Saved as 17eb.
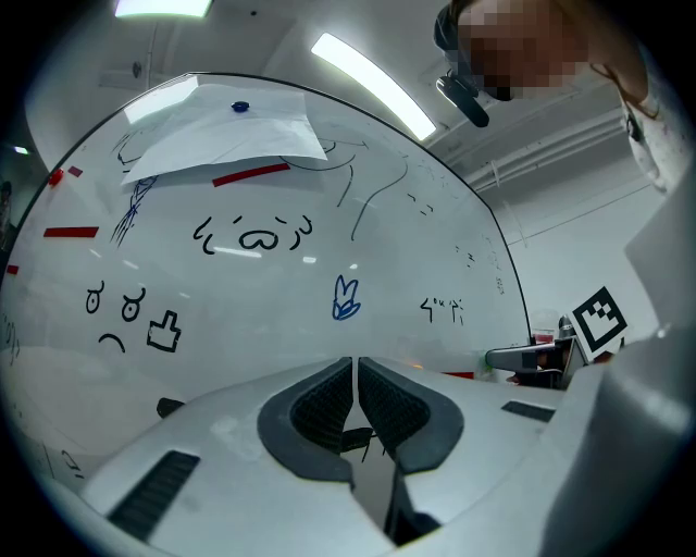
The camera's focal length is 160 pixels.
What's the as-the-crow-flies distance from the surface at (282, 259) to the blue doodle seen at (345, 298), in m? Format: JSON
{"value_m": 0.059}
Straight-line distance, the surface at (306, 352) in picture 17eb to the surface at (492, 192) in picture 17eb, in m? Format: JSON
{"value_m": 2.888}
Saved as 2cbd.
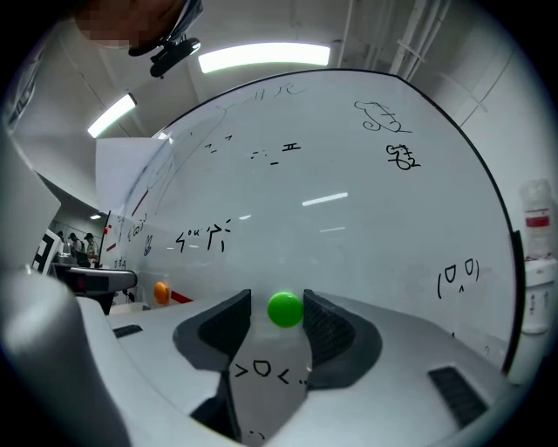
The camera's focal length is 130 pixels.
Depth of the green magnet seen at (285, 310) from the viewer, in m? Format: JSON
{"value_m": 0.094}
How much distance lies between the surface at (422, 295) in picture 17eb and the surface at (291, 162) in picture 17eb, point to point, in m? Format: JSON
{"value_m": 0.211}
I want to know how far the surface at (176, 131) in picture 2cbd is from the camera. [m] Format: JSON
{"value_m": 0.307}
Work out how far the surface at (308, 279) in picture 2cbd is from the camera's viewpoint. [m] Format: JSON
{"value_m": 0.108}
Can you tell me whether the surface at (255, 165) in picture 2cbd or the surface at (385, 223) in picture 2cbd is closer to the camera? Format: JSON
{"value": "surface at (385, 223) in picture 2cbd"}
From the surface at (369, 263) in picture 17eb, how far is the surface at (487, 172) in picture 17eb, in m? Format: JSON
{"value_m": 2.252}
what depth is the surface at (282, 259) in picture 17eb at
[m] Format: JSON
{"value_m": 0.120}
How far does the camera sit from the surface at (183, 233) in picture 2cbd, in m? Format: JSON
{"value_m": 0.157}
